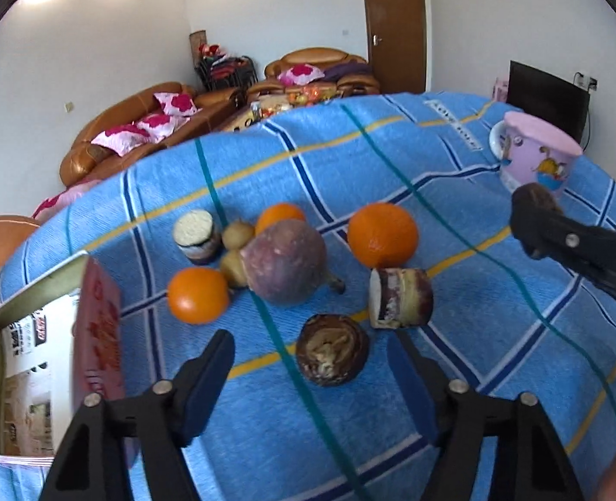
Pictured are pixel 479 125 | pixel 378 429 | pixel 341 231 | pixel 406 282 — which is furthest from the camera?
pixel 479 125

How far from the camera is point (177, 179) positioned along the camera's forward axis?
0.695 ft

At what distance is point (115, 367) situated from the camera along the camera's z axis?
0.12 metres

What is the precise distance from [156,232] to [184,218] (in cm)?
4.3

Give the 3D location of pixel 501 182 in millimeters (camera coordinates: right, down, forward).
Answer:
(224, -82, 241)

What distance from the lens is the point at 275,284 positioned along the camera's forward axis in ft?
0.45

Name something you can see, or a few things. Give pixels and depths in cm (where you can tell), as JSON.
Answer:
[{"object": "pink tub", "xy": [535, 154]}, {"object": "open box", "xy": [28, 359]}, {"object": "large purplish round fruit", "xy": [285, 262], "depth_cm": 13.3}, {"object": "brown door", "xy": [395, 35]}]

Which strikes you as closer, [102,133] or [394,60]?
[102,133]

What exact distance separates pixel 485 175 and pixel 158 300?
0.34 metres

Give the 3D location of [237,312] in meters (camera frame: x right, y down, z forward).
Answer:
(-0.045, 0.039, 0.161)

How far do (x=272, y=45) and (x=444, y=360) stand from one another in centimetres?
425.1

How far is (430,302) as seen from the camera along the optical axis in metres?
0.12

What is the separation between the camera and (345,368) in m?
0.11

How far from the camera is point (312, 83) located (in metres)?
2.62

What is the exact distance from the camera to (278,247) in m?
0.14

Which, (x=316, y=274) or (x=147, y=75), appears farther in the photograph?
(x=147, y=75)

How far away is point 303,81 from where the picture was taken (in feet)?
8.72

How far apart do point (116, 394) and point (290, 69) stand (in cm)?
351.7
